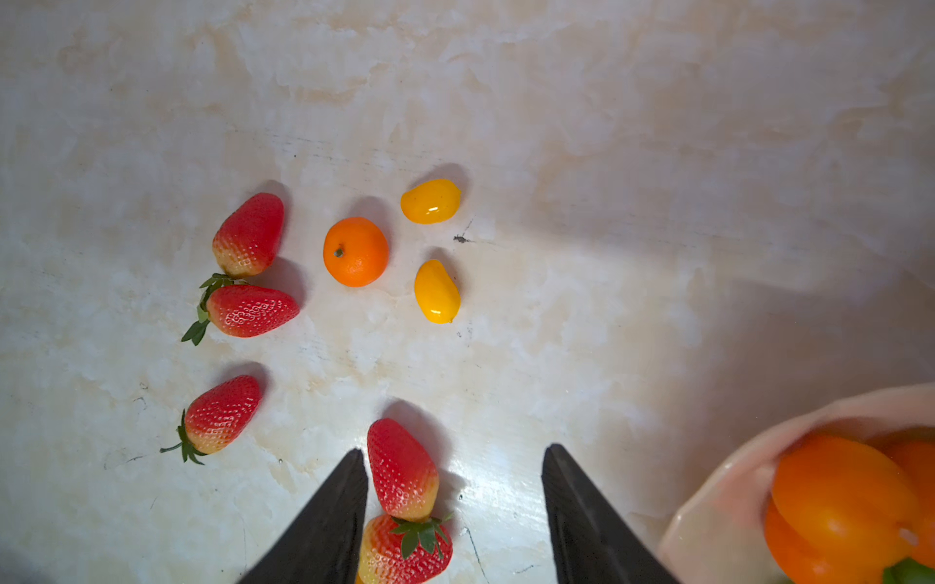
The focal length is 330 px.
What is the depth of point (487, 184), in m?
0.216
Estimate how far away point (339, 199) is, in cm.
24.0
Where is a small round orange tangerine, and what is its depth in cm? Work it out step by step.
Location: (355, 252)
Edge pixels: (329, 272), (381, 231)
Apparent span = √((381 − 329)² + (272 − 231)²) = 66 px
Real span ≈ 4.1 cm
Distance = focal length × real span / apparent span = 330 × 4.1 / 66 = 20.5 cm
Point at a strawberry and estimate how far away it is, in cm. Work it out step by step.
Location: (215, 418)
Edge pixels: (193, 400), (232, 440)
Apparent span = √((232 − 193)² + (440 − 400)²) = 56 px
Real span ≈ 3.8 cm
Distance = focal length × real span / apparent span = 330 × 3.8 / 56 = 22.4 cm
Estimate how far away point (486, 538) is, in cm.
21.3
